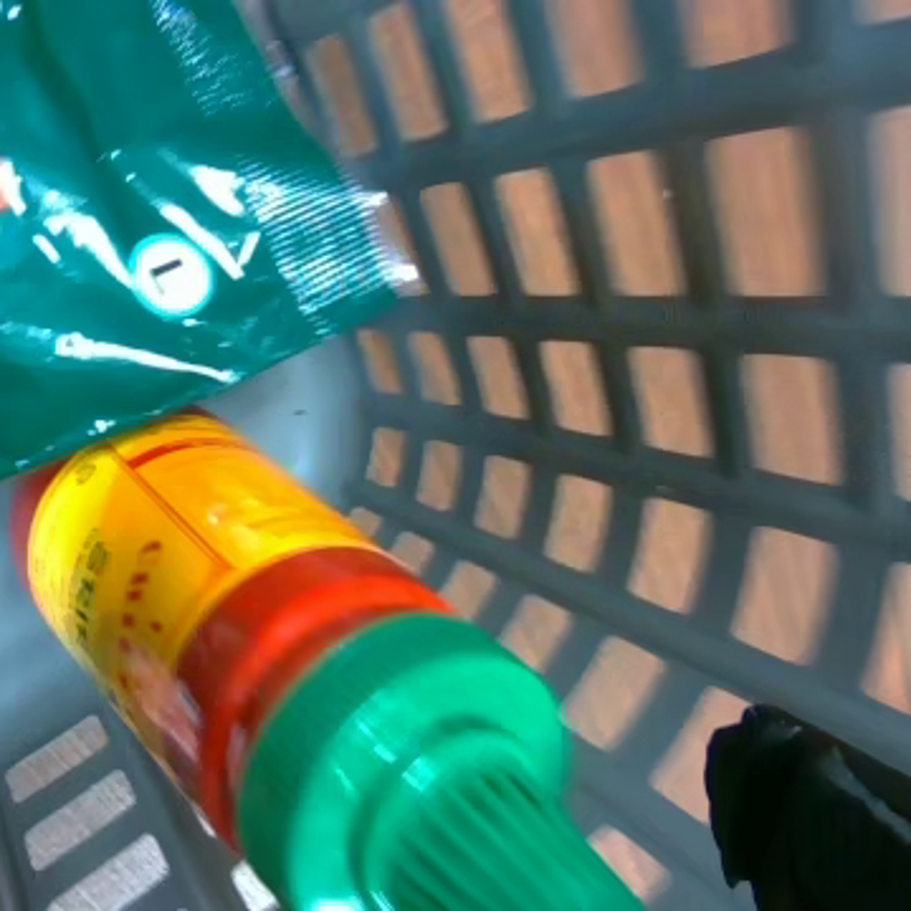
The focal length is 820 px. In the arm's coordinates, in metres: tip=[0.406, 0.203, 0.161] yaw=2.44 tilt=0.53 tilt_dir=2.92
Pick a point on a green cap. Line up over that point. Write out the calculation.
Green cap: at (403, 785)
Spot straight below the gripper: (332, 747)
Error right in the image: about 0.005 m
Error up in the image: about -0.001 m
Image right, in the arm's axes = (cos(yaw), sin(yaw)) = (cos(2.44), sin(2.44)) = (-0.764, 0.645)
Image up, in the arm's axes = (-sin(yaw), cos(yaw)) = (-0.645, -0.764)
Move = error right * image right + error up * image up = 0.005 * (-0.764, 0.645) + (-0.001) * (-0.645, -0.764) = (-0.003, 0.004) m
Goal = tip + move = (0.406, 0.203) + (-0.003, 0.004) = (0.403, 0.207) m
Length of the move = sqrt((-0.003)^2 + 0.004^2) = 0.005 m
Lined up before moving (within 0.02 m)? 0.005 < 0.02, so yes
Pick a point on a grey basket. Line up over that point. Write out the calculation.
Grey basket: at (712, 568)
Spot straight below the gripper: (332, 747)
Error right in the image: about 0.092 m
Error up in the image: about -0.001 m
Image right, in the arm's axes = (cos(yaw), sin(yaw)) = (cos(2.44), sin(2.44)) = (-0.764, 0.645)
Image up, in the arm's axes = (-sin(yaw), cos(yaw)) = (-0.645, -0.764)
Move = error right * image right + error up * image up = 0.092 * (-0.764, 0.645) + (-0.001) * (-0.645, -0.764) = (-0.070, 0.060) m
Goal = tip + move = (0.406, 0.203) + (-0.070, 0.060) = (0.336, 0.263) m
Length of the move = sqrt((-0.070)^2 + 0.060^2) = 0.092 m
Lined up before moving (within 0.02 m)? 0.092 >= 0.02, so no
